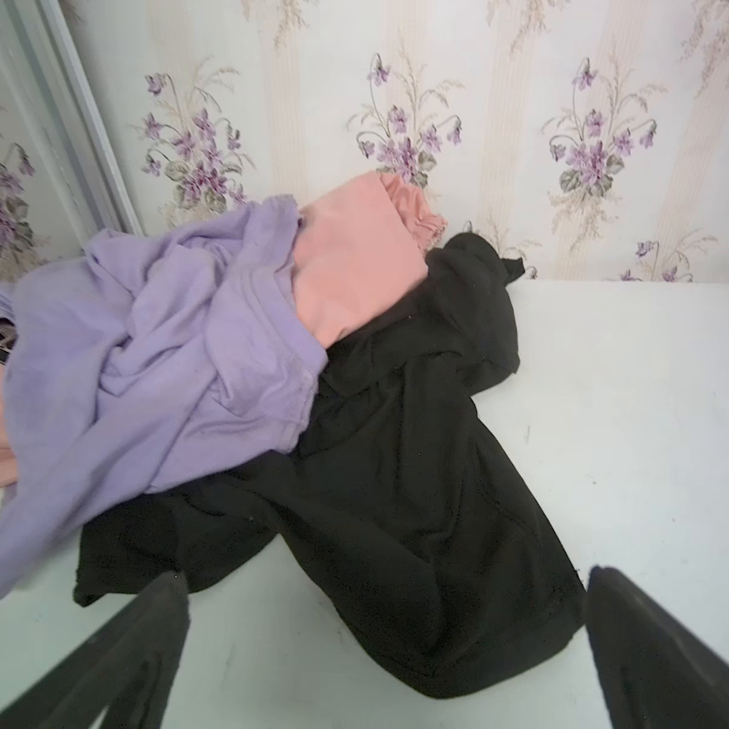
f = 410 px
**Question:** With respect to the cloth seen at (407, 517), where is the salmon-pink garment seen at (367, 236) in depth from the camera: closer or farther?
**Answer:** farther

**Question:** In the camera view, which horizontal direction from the gripper is the cloth seen at (407, 517) in?
**Answer:** right

**Question:** Relative to the gripper, is the salmon-pink garment seen at (367, 236) on the right or the left in this photo?
**Answer:** left

**Question:** Relative to the lilac-purple garment seen at (169, 360), which way is the salmon-pink garment seen at (367, 236) in the photo: right or left?
**Answer:** right

**Question:** To reach the cloth seen at (407, 517), which vertical direction in the picture must the lilac-purple garment seen at (169, 360) travel?
**Answer:** down

